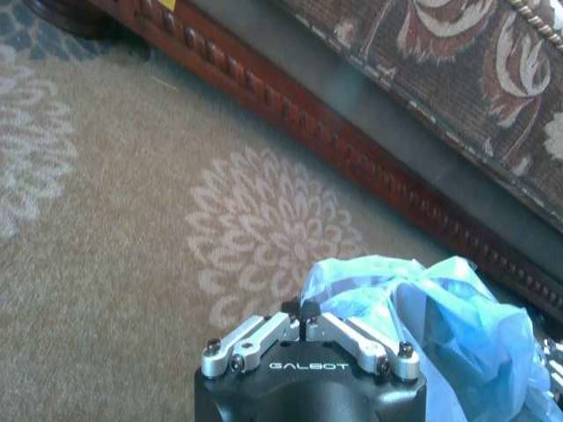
Report the depth value at the spot at x=202, y=82.
692 millimeters.
I'm wondering how far the spot at x=251, y=86 is from the spot at x=209, y=140.
124 millimeters.
I want to know how far the spot at x=43, y=146 is from the camera.
406 millimeters.
